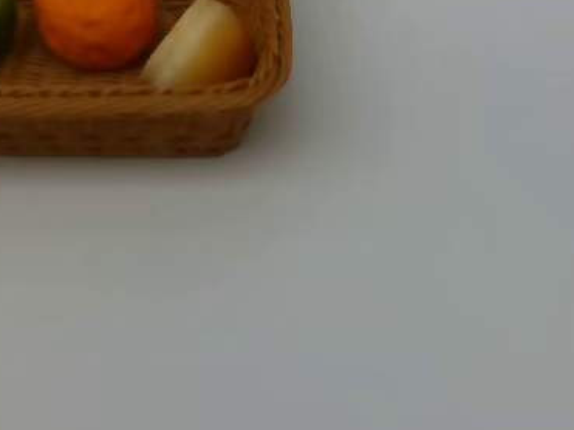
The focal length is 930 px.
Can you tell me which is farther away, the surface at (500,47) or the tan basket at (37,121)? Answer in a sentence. I'd go with the surface at (500,47).
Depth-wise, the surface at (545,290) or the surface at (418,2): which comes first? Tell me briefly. The surface at (545,290), I think.
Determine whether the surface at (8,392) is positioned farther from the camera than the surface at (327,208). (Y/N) N
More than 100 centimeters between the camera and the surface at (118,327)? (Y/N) N
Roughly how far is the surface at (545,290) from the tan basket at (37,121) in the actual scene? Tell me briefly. Straight line: 28.0 centimeters.
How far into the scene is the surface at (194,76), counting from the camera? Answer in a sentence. It's 51.0 centimeters away.
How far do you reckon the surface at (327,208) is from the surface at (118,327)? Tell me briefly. Estimated: 13.6 centimeters.
